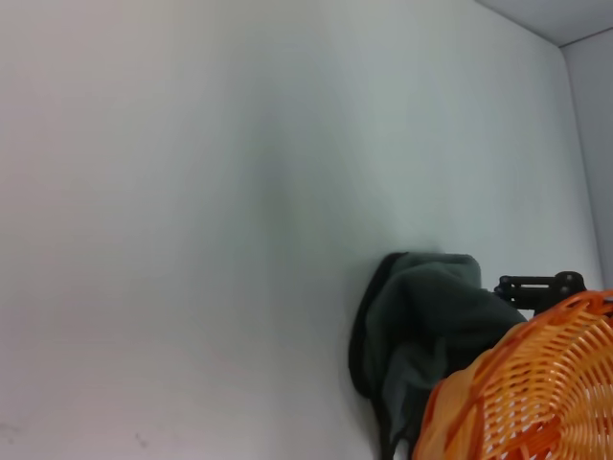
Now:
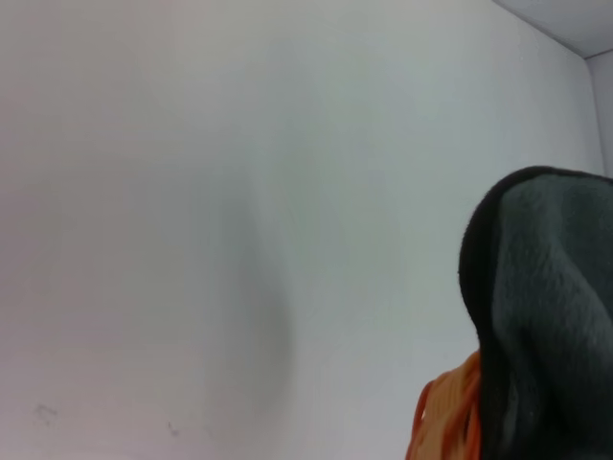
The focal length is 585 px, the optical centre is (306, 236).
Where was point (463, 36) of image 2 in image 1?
[433, 31]
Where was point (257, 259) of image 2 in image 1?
[224, 265]
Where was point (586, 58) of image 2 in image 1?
[561, 47]
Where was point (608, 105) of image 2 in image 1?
[586, 94]
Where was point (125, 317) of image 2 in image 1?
[89, 331]
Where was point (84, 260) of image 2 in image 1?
[44, 275]
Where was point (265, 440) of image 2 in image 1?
[238, 445]
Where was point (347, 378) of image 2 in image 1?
[321, 379]
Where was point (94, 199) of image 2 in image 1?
[52, 214]
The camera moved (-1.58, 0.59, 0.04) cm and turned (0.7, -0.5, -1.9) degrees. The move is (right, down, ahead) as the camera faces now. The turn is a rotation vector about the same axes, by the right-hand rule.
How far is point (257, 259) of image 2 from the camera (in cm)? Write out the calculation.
Same point in image 1: (224, 265)
Lens distortion: small
Corrected for the turn = (224, 265) rotated by (-0.7, 0.5, 1.9) degrees = (228, 269)
Disparity in x = 228 - 257 = -29 px
Pixels from centre = 228 - 306 = -78 px
Depth = (focal length * move right - pixels from centre * move ahead) / disparity = (585 * (-1.58) - (-78) * 0.04) / (-29) = (-924.3 - (-3.12)) / (-29) = -921.18 / (-29) = 31.8 cm
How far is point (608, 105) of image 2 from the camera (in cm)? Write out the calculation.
Same point in image 1: (586, 94)
Lens distortion: small
Corrected for the turn = (586, 94) rotated by (-0.7, 0.5, 1.9) degrees = (596, 110)
Disparity in x = 596 - 608 = -12 px
Pixels from centre = 596 - 306 = 290 px
Depth = (focal length * move right - pixels from centre * move ahead) / disparity = (585 * (-1.58) - 290 * 0.04) / (-12) = (-924.3 - 11.6) / (-12) = -935.9 / (-12) = 78.0 cm
